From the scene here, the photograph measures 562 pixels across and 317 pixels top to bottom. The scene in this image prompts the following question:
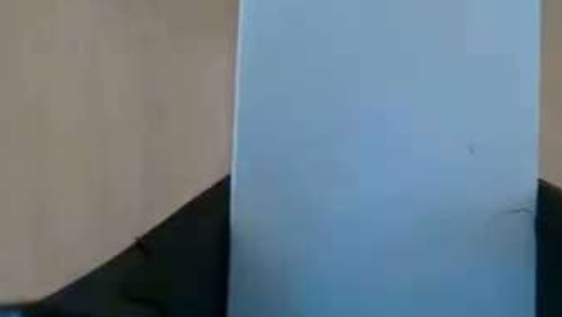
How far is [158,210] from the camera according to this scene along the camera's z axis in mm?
135

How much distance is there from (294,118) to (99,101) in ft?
0.238

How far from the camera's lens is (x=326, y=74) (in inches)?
3.32

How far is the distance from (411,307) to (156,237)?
0.127 feet

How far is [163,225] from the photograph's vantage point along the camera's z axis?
83mm

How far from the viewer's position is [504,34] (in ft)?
0.280

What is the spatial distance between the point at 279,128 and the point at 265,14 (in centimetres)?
1.8

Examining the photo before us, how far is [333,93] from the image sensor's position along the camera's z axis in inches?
3.32

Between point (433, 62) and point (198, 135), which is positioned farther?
point (198, 135)

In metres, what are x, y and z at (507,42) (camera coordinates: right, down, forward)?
(0.037, -0.019, 0.085)

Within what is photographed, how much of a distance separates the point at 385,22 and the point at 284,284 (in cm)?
4.3

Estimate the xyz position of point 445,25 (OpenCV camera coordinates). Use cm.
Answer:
(2.7, -2.1, 8.5)

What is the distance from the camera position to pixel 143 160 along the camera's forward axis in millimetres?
137

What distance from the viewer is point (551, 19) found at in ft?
0.456

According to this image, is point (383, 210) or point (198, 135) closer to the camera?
point (383, 210)

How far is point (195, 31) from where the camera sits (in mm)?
141

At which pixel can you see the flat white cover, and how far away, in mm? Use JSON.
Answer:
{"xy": [386, 114], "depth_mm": 84}
